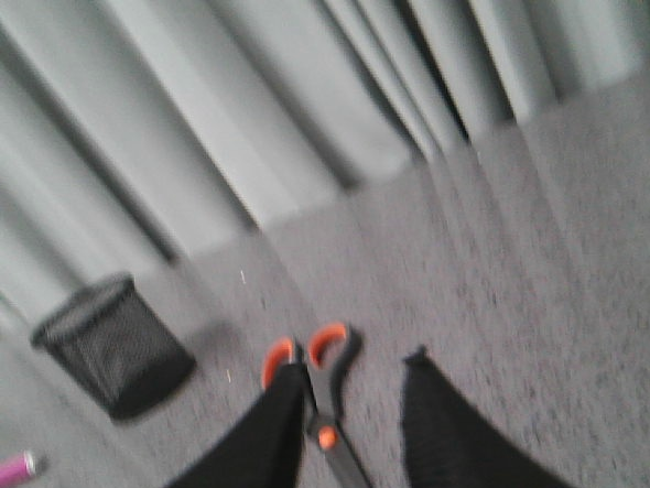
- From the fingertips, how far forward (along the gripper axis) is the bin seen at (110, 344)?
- About 10.9 inches.
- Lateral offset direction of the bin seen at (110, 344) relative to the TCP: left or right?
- Left.
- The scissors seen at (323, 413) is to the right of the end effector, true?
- No.
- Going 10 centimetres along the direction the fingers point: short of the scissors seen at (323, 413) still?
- Yes.
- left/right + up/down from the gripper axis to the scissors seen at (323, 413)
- 0.7 inches to the left, 5.4 inches down.
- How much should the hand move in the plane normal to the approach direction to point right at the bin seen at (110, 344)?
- 7.5 inches to the left, 5.7 inches down.
